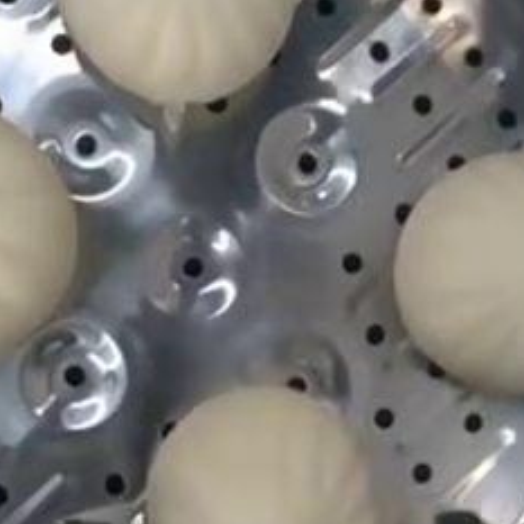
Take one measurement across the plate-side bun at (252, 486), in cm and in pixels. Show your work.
Real size: about 7.1 cm
Edges: (149, 486), (372, 486)
Apparent size = 372 - 149 = 223 px
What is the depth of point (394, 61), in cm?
23.6
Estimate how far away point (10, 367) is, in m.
0.23
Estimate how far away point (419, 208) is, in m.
0.23
